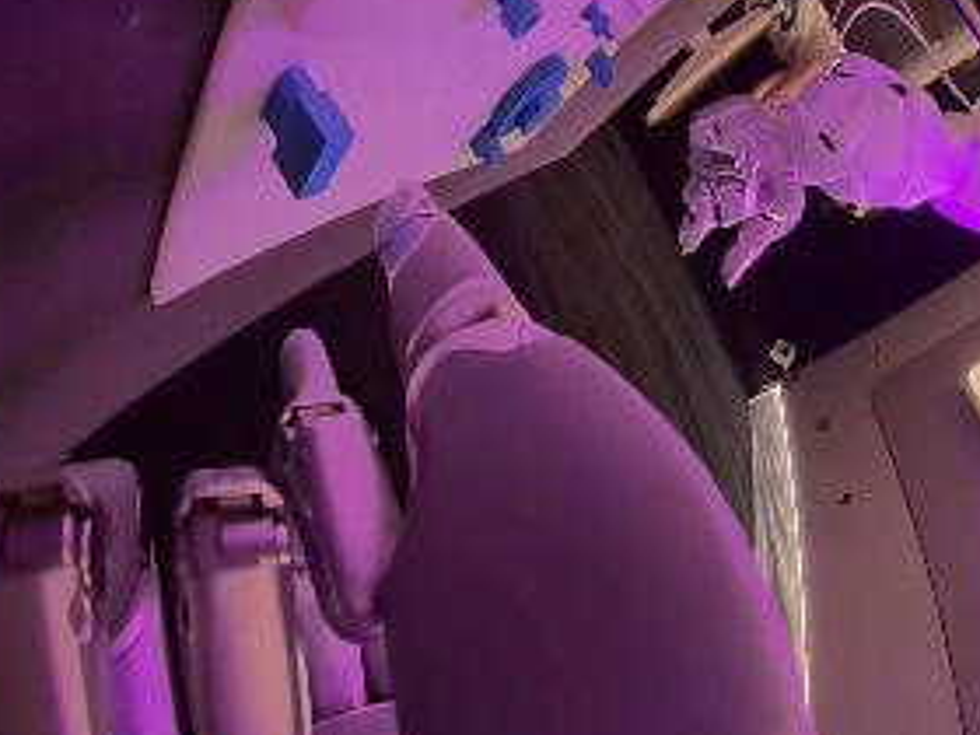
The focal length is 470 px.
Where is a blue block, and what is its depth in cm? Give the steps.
Pixel: (313, 134)
Opposite edges: (275, 158), (332, 101)
Size in pixels = sqrt((332 - 275)^2 + (158 - 101)^2) = 81 px
True size: about 2.1 cm
Distance from the camera = focal length * true size / size in pixels = 470 * 2.1 / 81 = 12.2 cm
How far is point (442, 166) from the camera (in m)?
0.315
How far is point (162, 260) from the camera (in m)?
0.149
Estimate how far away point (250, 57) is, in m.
0.102
